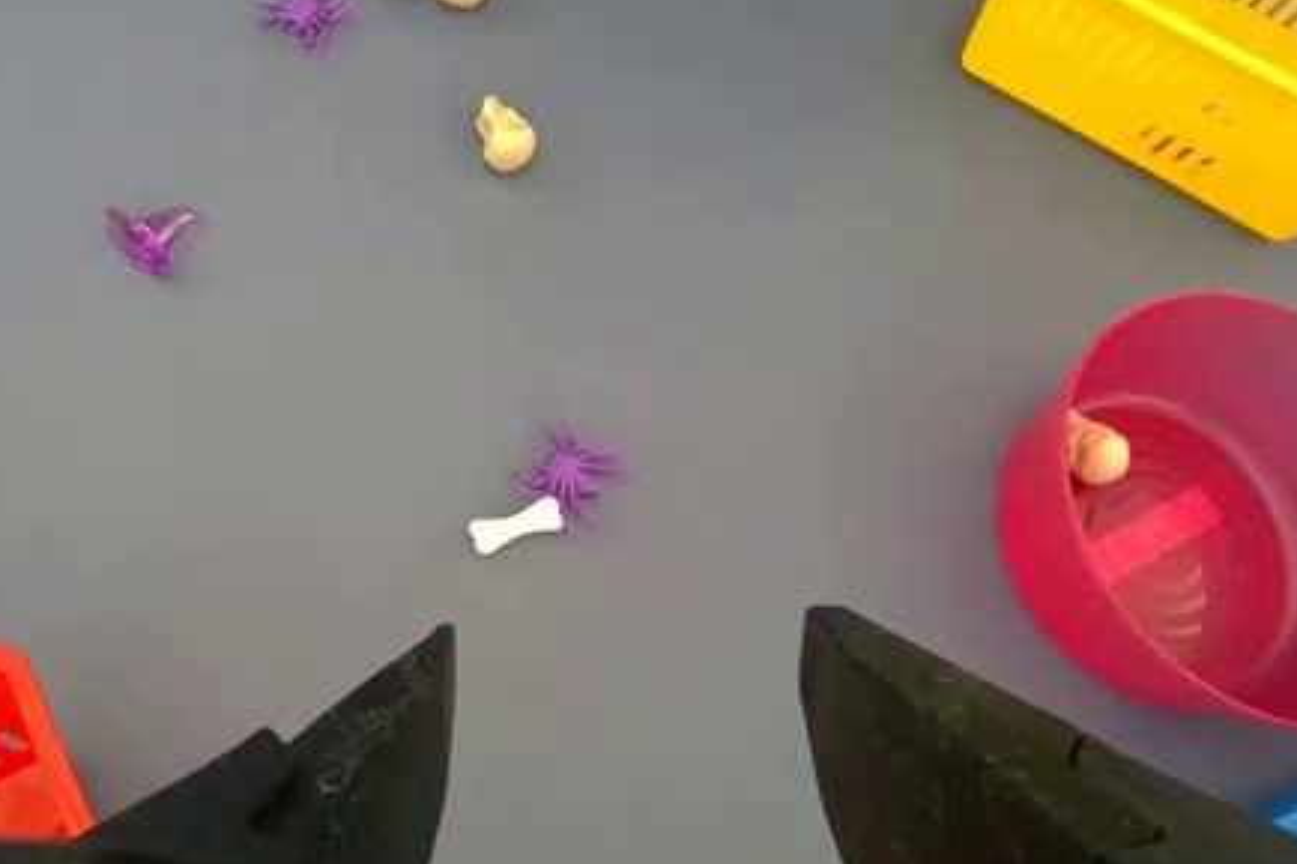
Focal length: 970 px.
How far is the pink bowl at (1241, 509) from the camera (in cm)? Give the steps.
True span ≈ 11.6 cm
Edge pixels: (1231, 294), (1231, 710)
Span in pixels = 710 - 294 = 416 px
Distance from the camera = focal length · true span / span in pixels = 970 · 11.6 / 416 = 27.0 cm
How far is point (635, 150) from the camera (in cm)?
30.9
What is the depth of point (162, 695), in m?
0.240
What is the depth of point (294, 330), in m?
0.275
